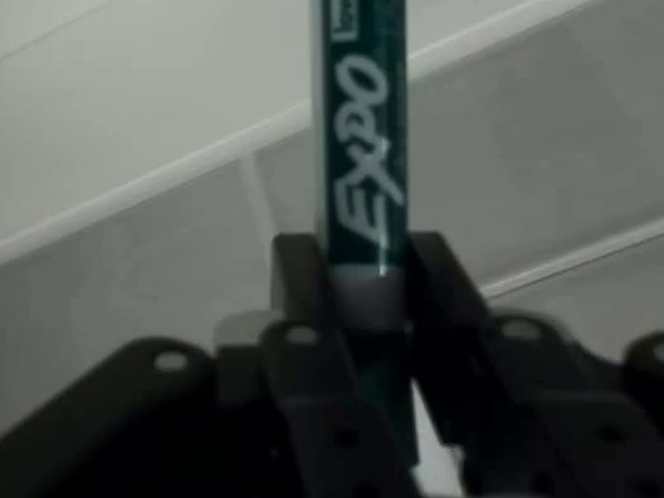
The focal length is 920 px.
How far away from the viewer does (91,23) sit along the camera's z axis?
47.4 centimetres

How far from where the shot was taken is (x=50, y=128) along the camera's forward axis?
47.5cm

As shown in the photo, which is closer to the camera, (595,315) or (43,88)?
(595,315)

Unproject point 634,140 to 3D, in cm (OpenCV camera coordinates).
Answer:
(12.3, -4.6, 40.0)

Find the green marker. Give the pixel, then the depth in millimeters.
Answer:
(361, 81), 164 millimeters

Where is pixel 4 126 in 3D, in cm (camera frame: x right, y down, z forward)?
(-17.9, -6.7, 48.3)

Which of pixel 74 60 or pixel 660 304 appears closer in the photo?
pixel 660 304

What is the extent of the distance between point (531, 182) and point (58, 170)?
0.776ft

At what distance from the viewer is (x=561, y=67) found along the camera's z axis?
416mm

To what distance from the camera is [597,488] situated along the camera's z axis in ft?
0.31

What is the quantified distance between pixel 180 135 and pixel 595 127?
0.634 ft

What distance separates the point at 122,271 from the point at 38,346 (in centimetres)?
6.0

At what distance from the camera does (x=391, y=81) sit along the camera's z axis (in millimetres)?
165

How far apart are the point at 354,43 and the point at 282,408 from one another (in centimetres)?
7.9

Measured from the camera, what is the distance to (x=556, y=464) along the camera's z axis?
10.0 centimetres

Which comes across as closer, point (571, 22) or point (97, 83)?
point (571, 22)

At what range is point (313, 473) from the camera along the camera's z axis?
9.4 cm

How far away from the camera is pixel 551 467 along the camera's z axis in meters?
0.10
